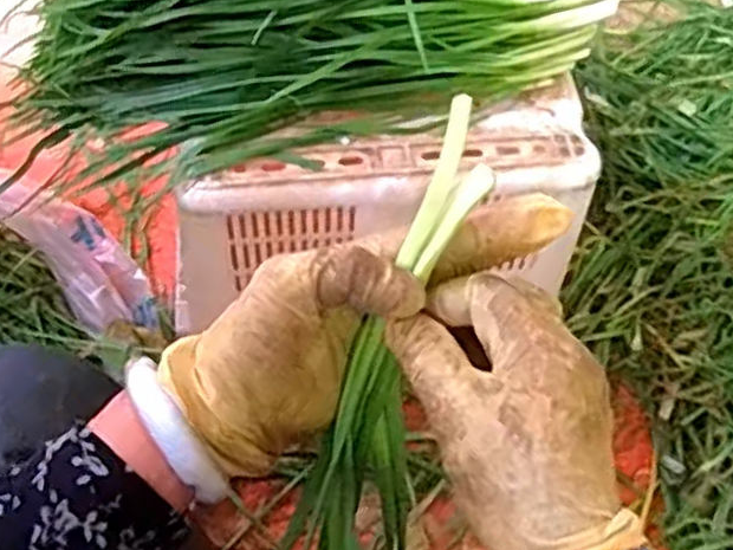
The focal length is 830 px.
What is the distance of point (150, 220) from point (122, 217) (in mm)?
40

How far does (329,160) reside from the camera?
2.349ft

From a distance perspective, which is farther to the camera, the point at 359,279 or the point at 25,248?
the point at 25,248

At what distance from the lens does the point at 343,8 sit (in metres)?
0.719

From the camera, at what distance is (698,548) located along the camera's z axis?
2.876 feet

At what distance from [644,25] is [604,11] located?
0.583 m

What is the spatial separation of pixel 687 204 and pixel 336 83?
1.758 feet

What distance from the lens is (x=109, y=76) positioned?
73.8cm

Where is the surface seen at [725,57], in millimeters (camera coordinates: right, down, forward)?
(500, -306, 1154)

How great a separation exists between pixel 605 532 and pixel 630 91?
38.91 inches

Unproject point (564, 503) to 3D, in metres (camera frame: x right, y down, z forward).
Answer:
(0.068, 0.078, 0.293)

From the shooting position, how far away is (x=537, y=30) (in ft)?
2.448

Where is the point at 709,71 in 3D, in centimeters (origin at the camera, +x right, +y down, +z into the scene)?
(47.5, -28.4, 114.8)

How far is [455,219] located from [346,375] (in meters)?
0.082

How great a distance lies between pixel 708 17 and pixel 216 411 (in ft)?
3.858

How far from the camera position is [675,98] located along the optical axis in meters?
1.136

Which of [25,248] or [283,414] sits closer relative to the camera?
[283,414]

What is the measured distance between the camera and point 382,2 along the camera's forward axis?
0.717 m

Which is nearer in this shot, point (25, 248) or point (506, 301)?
point (506, 301)

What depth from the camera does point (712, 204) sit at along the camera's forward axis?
40.06 inches

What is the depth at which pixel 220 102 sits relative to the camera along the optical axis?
72.3cm
